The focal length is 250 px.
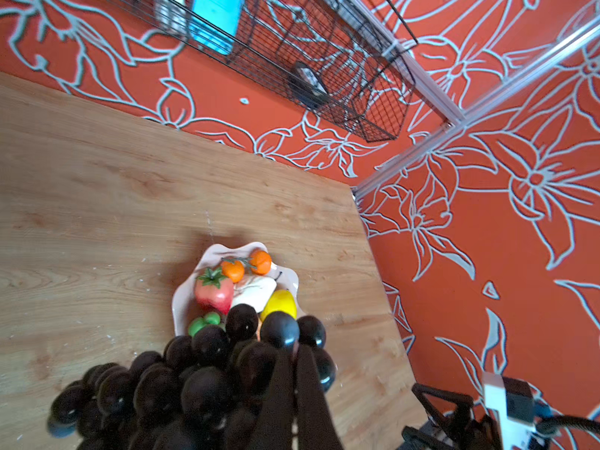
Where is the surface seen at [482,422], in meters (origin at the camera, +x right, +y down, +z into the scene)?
(0.255, 0.259, 0.370)

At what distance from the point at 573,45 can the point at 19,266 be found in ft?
3.695

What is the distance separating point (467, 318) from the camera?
2.371ft

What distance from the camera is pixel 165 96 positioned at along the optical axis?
49.4 centimetres

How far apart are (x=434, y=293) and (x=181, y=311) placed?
723mm

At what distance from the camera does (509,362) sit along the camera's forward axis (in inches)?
25.53

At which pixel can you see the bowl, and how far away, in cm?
[184,296], 38.2 cm

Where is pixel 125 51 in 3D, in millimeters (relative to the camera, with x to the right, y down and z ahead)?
(-296, -275, 410)

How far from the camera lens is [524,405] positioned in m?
0.297

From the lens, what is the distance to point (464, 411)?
38.4cm

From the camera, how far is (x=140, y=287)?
394 mm

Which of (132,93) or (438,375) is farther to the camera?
(438,375)

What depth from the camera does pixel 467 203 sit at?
0.738 metres

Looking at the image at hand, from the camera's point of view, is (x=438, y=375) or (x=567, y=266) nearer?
(x=567, y=266)

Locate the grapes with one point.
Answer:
[180,382]

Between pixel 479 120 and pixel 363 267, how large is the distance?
1.699 ft

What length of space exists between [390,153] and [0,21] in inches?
35.53

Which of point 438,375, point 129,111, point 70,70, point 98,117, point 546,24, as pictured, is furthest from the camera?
point 438,375

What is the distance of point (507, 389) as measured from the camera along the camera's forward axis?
30.5 cm
